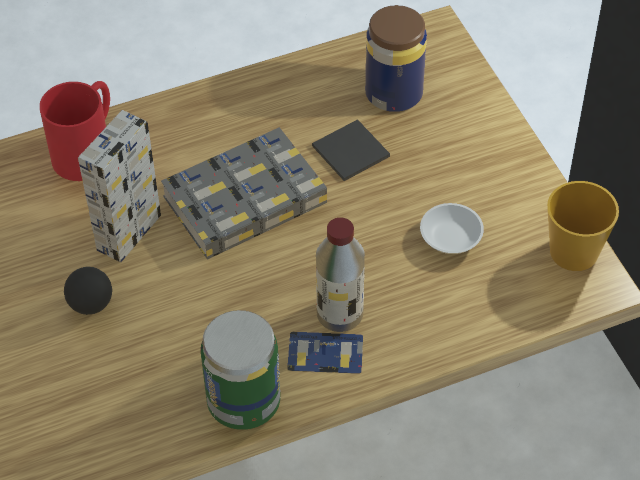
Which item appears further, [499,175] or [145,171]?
[499,175]

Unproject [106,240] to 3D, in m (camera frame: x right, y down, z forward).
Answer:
(-0.257, 0.001, 1.852)

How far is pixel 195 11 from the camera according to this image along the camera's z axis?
10.421ft

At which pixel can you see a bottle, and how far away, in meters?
(340, 277), 1.723 meters

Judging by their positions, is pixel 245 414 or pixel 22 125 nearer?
pixel 245 414

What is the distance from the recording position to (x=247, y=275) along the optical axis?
1861 millimetres

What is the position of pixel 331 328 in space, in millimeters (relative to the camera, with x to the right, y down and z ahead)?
(14, 104, 1807)

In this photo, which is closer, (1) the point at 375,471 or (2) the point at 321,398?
(2) the point at 321,398

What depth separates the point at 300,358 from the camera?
1.786 metres

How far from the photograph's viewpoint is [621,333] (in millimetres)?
2609

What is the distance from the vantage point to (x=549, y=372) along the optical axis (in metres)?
2.631

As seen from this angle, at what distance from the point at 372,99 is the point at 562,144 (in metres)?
1.012

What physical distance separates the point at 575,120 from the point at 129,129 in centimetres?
141.2

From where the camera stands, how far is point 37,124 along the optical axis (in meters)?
2.988

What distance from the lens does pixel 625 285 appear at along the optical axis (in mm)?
1847

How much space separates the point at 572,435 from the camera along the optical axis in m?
2.556

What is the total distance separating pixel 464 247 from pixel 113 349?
0.442 m

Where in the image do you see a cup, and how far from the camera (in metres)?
(580, 217), 1.873 metres

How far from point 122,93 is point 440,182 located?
1.236 meters
